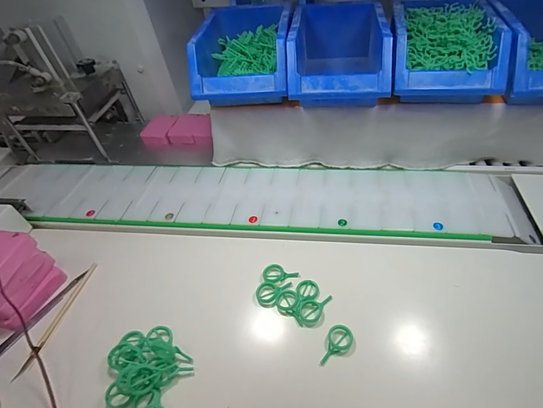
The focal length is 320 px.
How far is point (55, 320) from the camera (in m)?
0.35
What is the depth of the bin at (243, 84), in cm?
45.9
